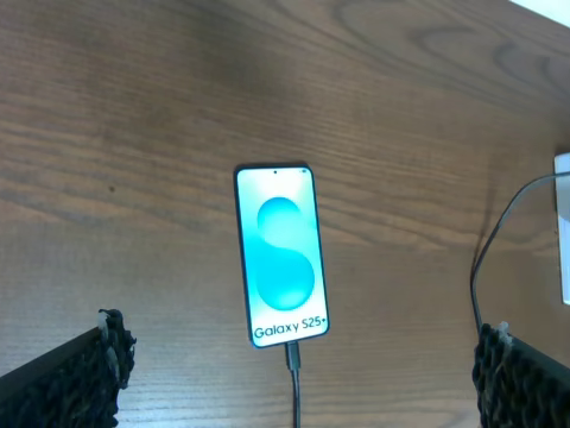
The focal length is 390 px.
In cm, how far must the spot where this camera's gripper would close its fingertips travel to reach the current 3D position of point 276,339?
25.5

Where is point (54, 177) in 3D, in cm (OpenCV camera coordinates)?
(-17.4, -2.7, 29.8)

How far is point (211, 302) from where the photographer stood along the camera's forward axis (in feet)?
1.081

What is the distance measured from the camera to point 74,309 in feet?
0.965

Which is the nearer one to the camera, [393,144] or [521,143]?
[393,144]

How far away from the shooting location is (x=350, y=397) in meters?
0.365

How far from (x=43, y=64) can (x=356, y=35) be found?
0.971ft

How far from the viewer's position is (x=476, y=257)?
0.441 metres

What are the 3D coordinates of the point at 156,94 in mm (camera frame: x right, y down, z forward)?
(-108, -101, 331)

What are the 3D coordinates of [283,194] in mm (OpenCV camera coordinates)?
(-1, -18, 351)

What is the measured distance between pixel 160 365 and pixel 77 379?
0.816 feet

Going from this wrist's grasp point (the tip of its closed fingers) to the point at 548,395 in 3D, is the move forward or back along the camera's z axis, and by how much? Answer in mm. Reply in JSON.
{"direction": "back", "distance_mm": 25}

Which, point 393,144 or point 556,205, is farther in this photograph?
point 556,205

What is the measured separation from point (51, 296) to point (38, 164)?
0.322ft

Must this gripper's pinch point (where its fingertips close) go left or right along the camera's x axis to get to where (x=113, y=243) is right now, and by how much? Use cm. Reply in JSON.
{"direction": "left", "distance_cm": 13.8}

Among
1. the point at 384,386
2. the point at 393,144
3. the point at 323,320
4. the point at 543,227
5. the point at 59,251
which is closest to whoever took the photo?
the point at 59,251

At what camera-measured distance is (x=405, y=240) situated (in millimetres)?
407

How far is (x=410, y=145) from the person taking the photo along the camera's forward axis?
0.423 m

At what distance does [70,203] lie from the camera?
30.0cm

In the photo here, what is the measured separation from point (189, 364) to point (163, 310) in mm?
49

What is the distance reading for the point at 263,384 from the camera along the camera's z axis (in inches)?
13.28

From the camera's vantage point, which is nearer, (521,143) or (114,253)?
(114,253)

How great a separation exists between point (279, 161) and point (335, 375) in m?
0.209

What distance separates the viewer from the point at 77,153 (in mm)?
306

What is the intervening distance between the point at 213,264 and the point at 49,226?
4.92 inches

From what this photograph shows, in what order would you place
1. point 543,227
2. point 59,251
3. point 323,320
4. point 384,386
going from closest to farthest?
point 59,251
point 323,320
point 384,386
point 543,227

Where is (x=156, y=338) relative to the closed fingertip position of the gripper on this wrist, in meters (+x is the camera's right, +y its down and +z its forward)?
(-0.106, 0.065, 0.216)
